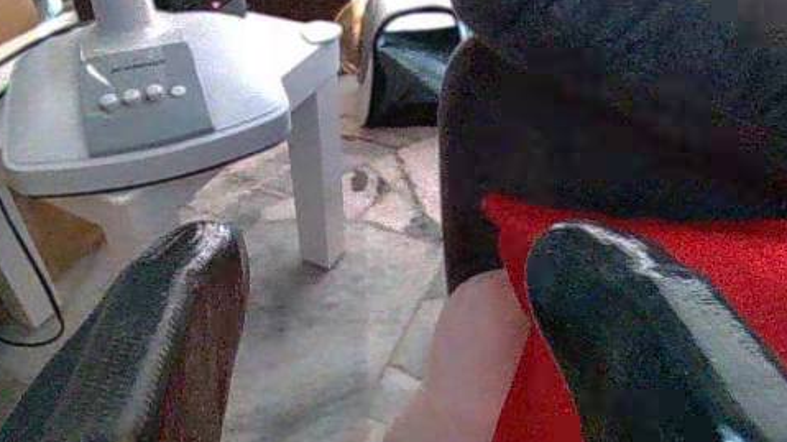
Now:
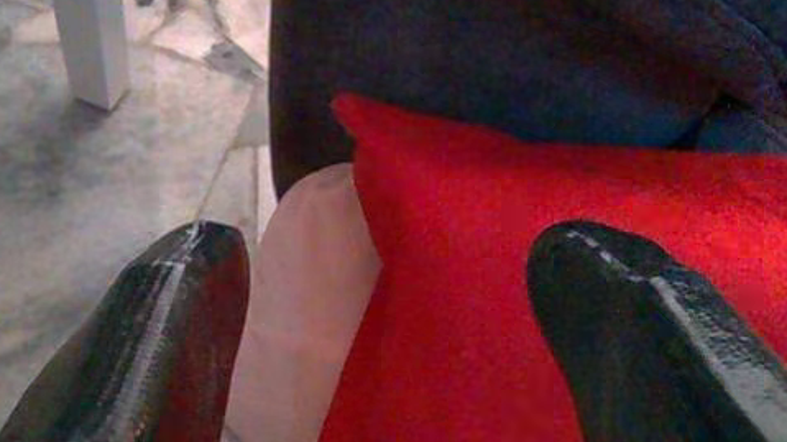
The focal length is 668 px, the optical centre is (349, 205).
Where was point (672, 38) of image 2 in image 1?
[702, 142]
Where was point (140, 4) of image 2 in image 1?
[355, 189]
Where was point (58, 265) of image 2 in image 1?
[282, 387]
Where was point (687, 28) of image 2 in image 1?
[708, 133]
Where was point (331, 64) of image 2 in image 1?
[482, 194]
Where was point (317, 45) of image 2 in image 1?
[472, 180]
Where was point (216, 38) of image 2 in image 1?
[414, 213]
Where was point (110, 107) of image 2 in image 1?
[329, 266]
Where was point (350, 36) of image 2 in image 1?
[493, 171]
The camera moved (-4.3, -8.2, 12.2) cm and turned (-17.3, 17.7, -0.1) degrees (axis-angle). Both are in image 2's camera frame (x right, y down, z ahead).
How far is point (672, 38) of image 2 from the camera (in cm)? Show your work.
Same point in image 1: (702, 142)
Lens distortion: small
Without the rotation = (702, 142) rotated by (17.3, -17.7, 0.1) degrees = (483, -56)
Shift in x = 483 - 672 = -189 px
Pixels from centre = 483 - 349 = 134 px
Depth = (focal length * move right - pixels from centre * move ahead) / shift = (668 * (-4.3) - 134 * 12.2) / (-189) = (-2872.4 - 1634.8) / (-189) = -4507.2 / (-189) = 23.8 cm
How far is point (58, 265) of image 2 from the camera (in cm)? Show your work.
Same point in image 1: (282, 387)
Lens distortion: small
Without the rotation = (282, 387) rotated by (17.3, -17.7, 0.1) degrees = (65, 185)
Shift in y = 185 - 265 = -80 px
Pixels from centre = 185 - 205 = -20 px
Depth = (focal length * move down - pixels from centre * move ahead) / shift = (668 * (-8.2) - (-20) * 12.2) / (-80) = (-5477.6 - (-244)) / (-80) = -5233.6 / (-80) = 65.4 cm
